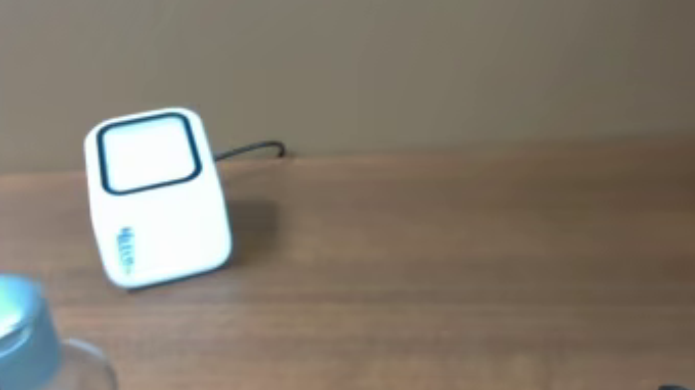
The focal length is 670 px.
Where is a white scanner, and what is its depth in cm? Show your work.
Location: (152, 172)
Edge pixels: (93, 210), (219, 182)
Size in the image = √((219 - 93)² + (210 - 182)²) = 129 px
True size ≈ 8.7 cm
Depth = focal length × true size / size in the image = 670 × 8.7 / 129 = 45.2 cm
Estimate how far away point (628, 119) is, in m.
0.58
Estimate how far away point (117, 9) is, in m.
0.59
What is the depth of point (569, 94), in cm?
58.1
